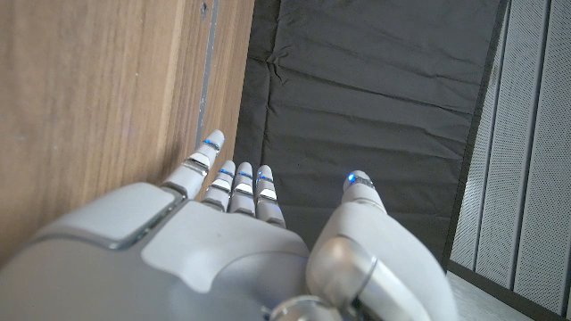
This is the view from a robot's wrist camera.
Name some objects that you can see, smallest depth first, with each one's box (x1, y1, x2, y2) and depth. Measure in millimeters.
brown wooden panel: [0, 0, 211, 263], 99 mm
brown wooden panel: [203, 0, 254, 171], 334 mm
black fabric sheet: [235, 0, 505, 265], 680 mm
perforated metal panel: [451, 16, 507, 270], 1389 mm

